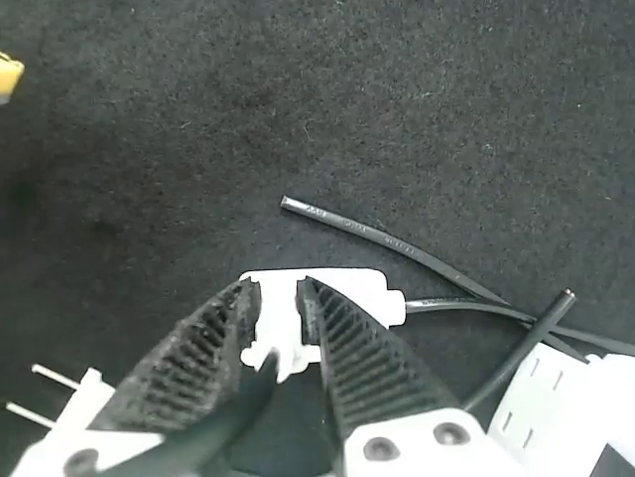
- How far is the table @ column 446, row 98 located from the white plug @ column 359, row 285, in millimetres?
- About 81 millimetres, straight-line.
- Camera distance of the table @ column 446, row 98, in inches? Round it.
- The depth is 7 inches.
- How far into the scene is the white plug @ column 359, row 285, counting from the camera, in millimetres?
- About 154 millimetres from the camera.
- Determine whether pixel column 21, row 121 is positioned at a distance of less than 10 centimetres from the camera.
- no
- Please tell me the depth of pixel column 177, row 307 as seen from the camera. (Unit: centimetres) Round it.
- 16 centimetres.
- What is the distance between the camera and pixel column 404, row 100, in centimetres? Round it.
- It's roughly 17 centimetres from the lens.
